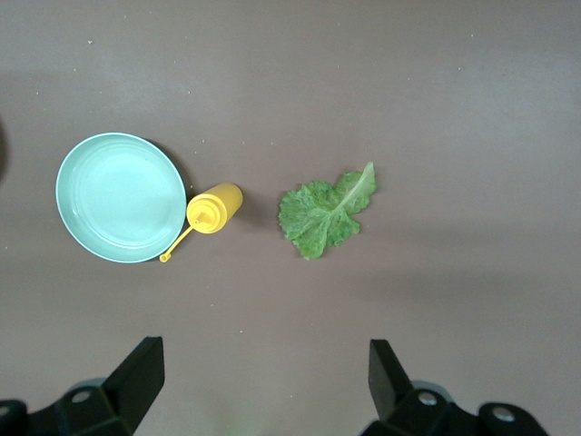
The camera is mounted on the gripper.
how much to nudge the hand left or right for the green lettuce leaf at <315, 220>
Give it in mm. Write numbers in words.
right: forty-nine millimetres
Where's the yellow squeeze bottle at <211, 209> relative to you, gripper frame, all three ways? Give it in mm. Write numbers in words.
left: seventy-nine millimetres / up: forty-four millimetres / forward: two hundred forty-one millimetres
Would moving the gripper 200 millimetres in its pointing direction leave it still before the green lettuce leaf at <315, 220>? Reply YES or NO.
YES
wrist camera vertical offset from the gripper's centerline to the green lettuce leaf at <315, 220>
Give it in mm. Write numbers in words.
up: sixteen millimetres
